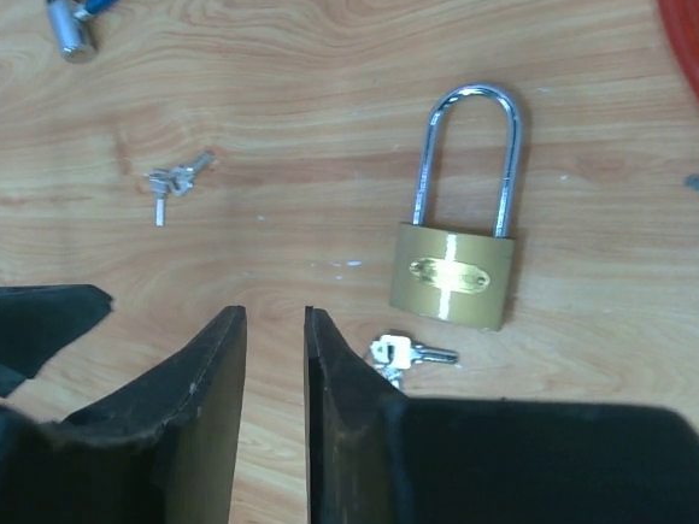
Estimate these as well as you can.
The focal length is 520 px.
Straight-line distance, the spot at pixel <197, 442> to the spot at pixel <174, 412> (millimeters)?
15 mm.
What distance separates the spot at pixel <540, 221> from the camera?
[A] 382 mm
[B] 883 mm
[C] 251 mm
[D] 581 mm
[C] 251 mm
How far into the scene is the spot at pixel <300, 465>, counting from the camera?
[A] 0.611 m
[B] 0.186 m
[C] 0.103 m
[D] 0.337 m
[D] 0.337 m
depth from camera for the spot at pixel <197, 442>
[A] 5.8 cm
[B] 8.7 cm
[B] 8.7 cm
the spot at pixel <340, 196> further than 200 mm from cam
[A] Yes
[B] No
[A] Yes
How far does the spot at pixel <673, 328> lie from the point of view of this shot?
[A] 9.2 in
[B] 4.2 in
[A] 9.2 in
